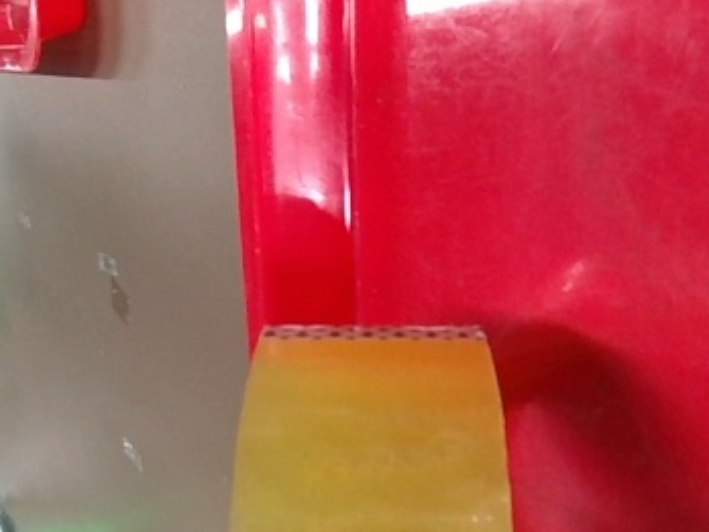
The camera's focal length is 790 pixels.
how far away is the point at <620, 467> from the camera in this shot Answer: approx. 7.0 in
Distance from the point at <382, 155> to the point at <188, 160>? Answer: approx. 6.1 in
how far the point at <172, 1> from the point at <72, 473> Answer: approx. 19.7 in
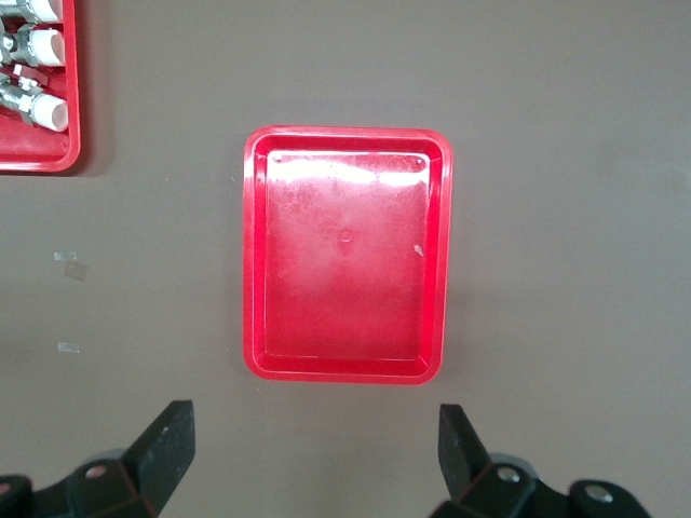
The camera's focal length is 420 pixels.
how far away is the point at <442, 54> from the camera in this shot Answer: approx. 21.3 in
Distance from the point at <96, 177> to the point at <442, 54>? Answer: approx. 19.4 in
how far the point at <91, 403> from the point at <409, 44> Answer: approx. 26.4 in
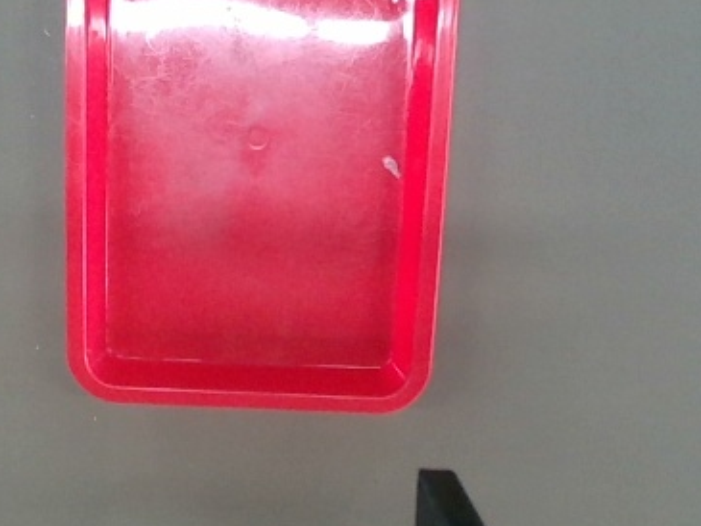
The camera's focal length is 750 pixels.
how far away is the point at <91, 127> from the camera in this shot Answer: approx. 19.6 in
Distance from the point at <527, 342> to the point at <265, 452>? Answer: approx. 8.6 in
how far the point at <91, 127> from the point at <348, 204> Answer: approx. 7.6 in
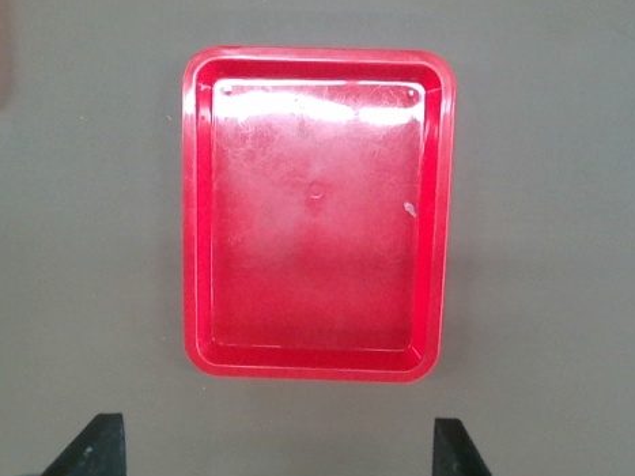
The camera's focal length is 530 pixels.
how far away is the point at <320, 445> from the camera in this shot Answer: approx. 23.3 in
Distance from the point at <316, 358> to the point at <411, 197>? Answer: approx. 7.8 in
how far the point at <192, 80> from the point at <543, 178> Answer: approx. 14.5 in
